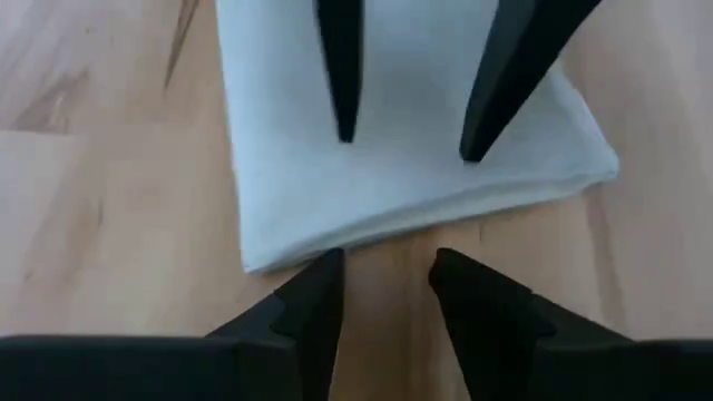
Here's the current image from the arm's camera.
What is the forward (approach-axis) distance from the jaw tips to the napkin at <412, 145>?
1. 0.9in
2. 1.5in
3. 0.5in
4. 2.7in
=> 1
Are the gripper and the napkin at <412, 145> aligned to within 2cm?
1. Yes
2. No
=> 2
